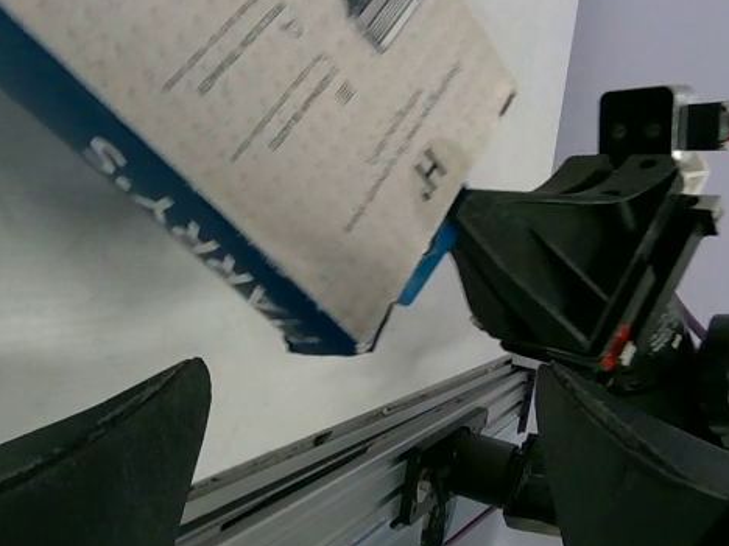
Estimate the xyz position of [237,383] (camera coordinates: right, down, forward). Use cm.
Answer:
(-5.9, 5.2, 28.6)

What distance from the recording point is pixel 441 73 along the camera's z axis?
18.5 cm

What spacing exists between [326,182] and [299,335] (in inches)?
1.73

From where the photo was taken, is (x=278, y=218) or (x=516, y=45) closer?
(x=278, y=218)

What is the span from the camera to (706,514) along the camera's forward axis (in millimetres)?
64

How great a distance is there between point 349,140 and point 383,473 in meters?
0.35

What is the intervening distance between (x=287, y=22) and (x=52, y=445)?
110 millimetres

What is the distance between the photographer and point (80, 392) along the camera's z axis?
21.2 cm

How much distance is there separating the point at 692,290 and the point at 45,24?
79.8cm

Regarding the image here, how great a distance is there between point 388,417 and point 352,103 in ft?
1.05

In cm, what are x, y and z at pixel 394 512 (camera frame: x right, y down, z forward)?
(2.5, 19.5, 49.0)

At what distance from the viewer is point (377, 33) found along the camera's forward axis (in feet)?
0.56

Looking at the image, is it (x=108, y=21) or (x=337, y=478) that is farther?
(x=337, y=478)

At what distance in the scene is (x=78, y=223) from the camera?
202 mm

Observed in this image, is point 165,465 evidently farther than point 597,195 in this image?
No

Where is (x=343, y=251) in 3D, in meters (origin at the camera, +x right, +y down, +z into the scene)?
(-0.005, -0.006, 0.164)

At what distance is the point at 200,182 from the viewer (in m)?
0.14

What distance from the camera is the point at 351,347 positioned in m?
0.17

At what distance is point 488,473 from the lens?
53.6 cm

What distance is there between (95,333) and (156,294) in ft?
0.09

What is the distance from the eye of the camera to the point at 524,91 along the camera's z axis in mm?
613

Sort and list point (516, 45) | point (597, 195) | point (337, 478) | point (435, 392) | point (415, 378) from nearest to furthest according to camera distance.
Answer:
point (597, 195) → point (337, 478) → point (415, 378) → point (435, 392) → point (516, 45)

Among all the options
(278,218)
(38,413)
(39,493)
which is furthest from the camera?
(38,413)
